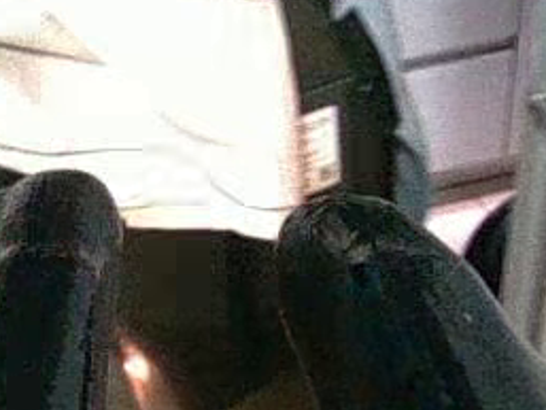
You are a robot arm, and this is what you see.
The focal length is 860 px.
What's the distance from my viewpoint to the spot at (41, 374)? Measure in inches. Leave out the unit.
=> 2.5
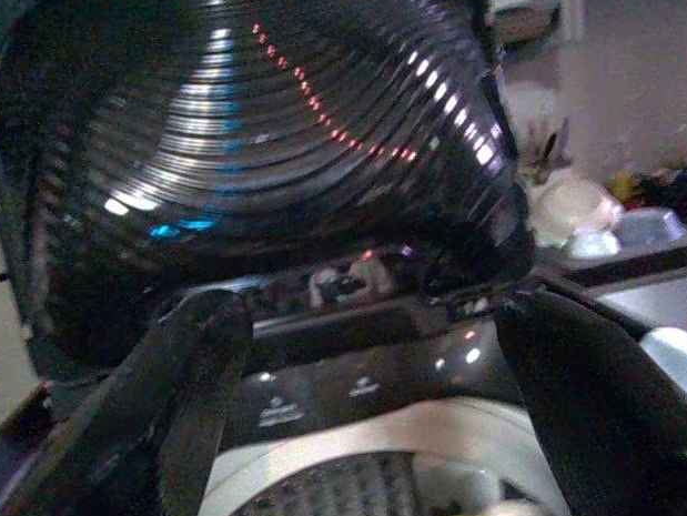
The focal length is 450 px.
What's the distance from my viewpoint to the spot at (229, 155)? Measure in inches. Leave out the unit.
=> 15.2
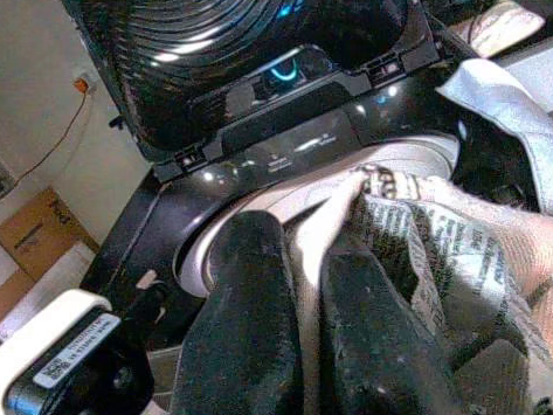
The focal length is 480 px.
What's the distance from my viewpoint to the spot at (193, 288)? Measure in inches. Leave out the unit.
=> 25.9
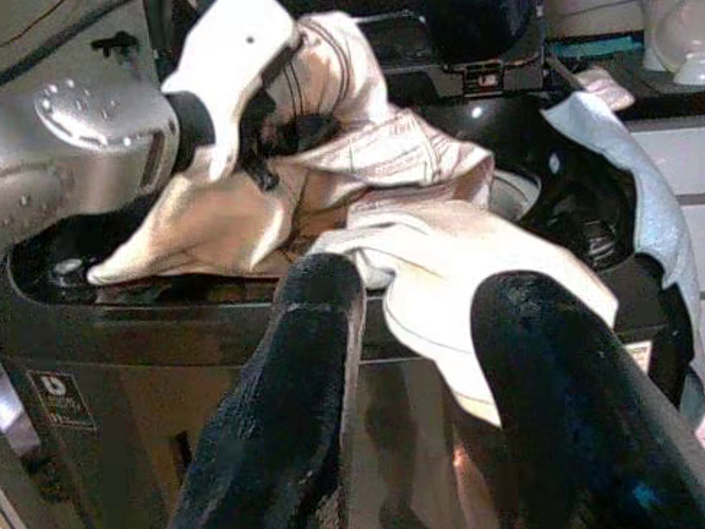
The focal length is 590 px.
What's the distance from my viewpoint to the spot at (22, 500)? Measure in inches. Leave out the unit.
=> 23.2
